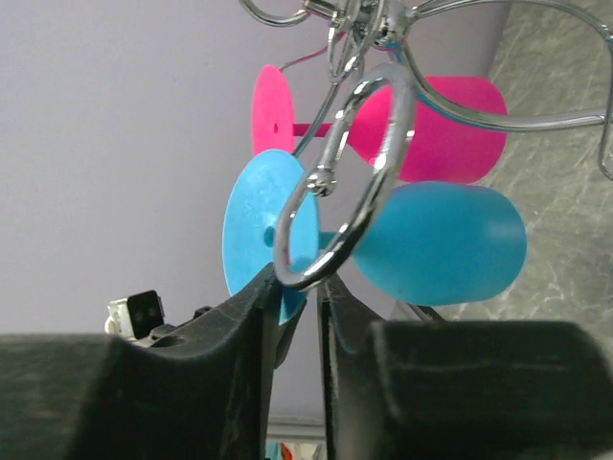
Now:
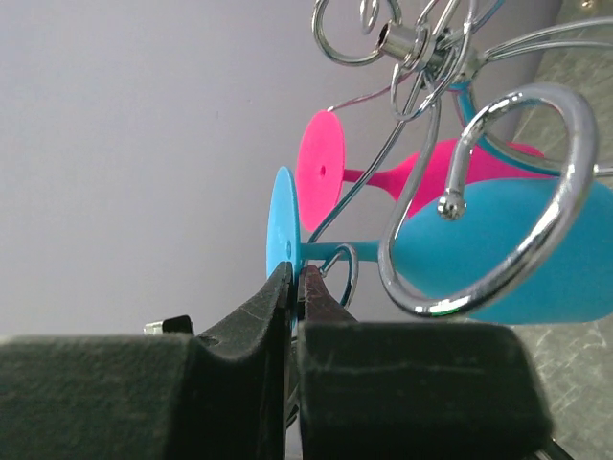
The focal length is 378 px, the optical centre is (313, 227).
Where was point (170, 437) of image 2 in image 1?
on the gripper
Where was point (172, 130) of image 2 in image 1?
[128, 99]
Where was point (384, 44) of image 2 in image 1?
[309, 2]
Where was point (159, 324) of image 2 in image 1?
[123, 301]
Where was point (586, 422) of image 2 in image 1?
hidden
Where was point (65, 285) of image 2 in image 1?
[31, 266]
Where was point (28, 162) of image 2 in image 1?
out of view
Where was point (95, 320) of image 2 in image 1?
[66, 299]
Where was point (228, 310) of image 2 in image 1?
[202, 281]
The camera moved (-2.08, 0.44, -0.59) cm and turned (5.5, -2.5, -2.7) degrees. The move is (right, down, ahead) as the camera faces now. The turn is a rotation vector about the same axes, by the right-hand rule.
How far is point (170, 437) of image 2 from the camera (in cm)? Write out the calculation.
Same point in image 1: it moves with the camera, so can't triangulate
Estimated depth ≈ 3.0 cm
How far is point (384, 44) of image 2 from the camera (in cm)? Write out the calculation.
Same point in image 1: (309, 2)
Lens distortion: small
Without the rotation = (309, 2) rotated by (-5.5, 2.5, 2.7) degrees = (335, 49)
Shift in x = 335 - 384 = -49 px
Pixels from centre = 335 - 313 = 22 px
Depth = (focal length * move right - pixels from centre * move ahead) / shift = (378 * (-2.08) - 22 * (-0.59)) / (-49) = (-786.24 - (-12.98)) / (-49) = -773.26 / (-49) = 15.8 cm
